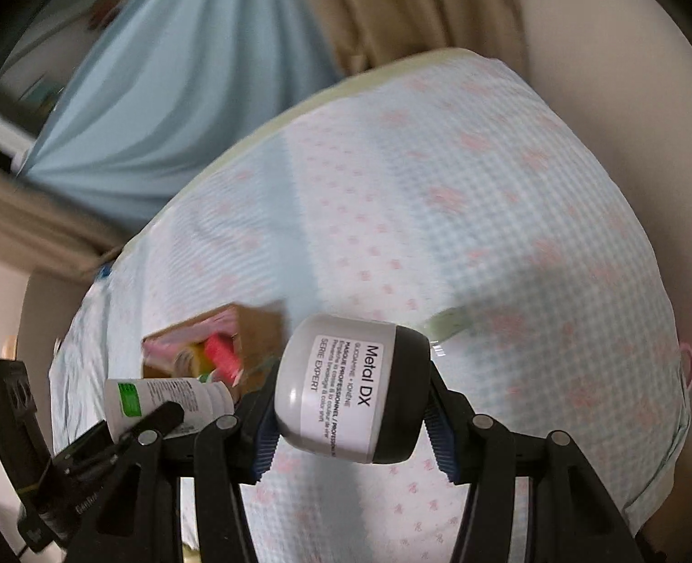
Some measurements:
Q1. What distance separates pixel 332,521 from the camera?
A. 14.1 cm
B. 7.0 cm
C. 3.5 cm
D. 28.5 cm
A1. D.

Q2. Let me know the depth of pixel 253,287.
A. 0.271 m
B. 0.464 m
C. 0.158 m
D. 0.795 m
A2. B.

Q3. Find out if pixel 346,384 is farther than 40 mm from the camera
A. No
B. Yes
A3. B.

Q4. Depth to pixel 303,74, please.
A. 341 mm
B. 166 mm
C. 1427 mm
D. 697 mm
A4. D.

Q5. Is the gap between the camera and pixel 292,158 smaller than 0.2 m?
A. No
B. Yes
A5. A.

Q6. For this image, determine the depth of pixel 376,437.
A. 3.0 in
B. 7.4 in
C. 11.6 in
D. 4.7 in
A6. A.

